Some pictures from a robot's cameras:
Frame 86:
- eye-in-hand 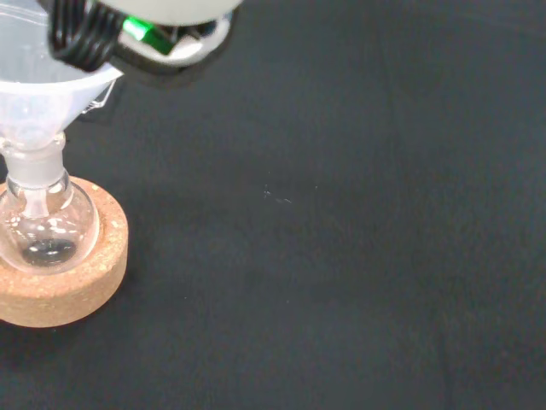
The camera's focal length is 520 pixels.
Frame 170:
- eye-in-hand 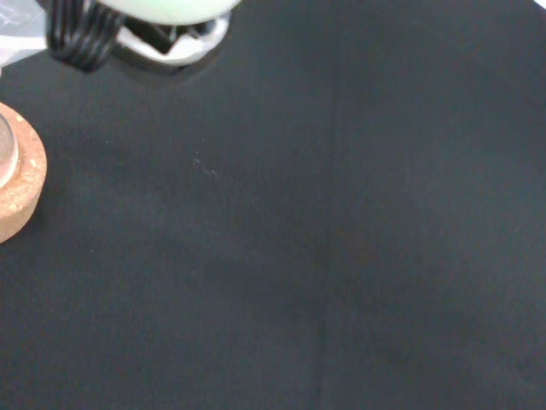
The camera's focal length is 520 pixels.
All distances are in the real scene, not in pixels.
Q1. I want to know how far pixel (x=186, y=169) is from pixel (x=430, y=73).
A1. approximately 372mm

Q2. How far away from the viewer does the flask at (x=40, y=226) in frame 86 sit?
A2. approximately 253mm

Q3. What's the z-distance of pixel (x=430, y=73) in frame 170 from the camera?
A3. approximately 616mm

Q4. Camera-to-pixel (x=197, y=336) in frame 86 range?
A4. approximately 289mm

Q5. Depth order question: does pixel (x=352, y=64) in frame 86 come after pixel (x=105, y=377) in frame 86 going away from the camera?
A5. yes

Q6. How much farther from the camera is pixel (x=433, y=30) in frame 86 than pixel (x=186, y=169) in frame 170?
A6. 230mm

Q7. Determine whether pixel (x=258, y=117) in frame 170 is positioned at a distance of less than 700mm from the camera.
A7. yes

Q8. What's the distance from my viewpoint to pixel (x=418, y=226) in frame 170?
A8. approximately 463mm

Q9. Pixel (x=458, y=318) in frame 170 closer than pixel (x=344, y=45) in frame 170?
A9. yes

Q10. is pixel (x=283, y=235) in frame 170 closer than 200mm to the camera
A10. no

